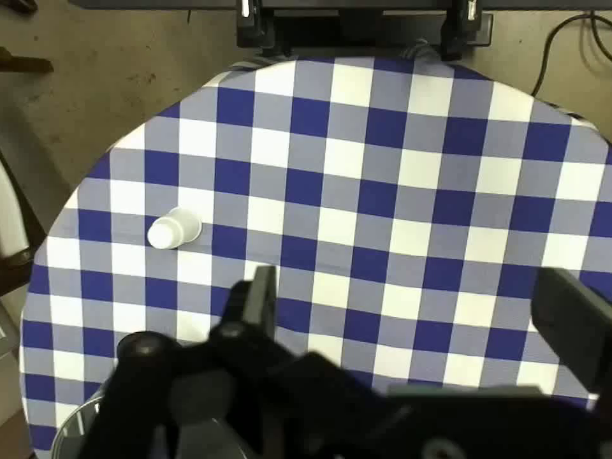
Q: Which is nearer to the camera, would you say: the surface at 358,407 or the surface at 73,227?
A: the surface at 358,407
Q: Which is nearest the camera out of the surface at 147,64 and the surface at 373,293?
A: the surface at 373,293
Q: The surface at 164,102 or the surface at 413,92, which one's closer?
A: the surface at 413,92
